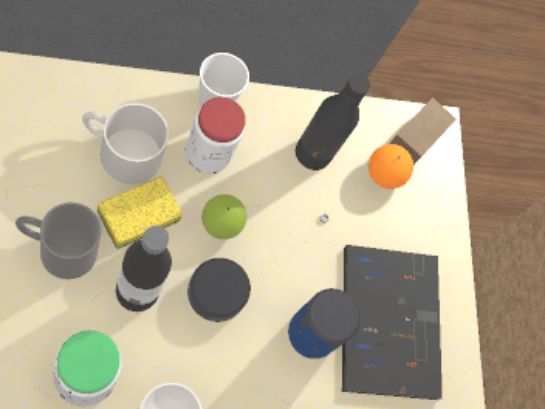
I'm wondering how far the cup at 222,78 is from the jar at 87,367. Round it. Approx. 50 centimeters.
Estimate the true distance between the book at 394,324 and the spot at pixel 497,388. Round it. Approx. 83 centimeters.
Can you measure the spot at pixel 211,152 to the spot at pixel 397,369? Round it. Approx. 41 centimeters.
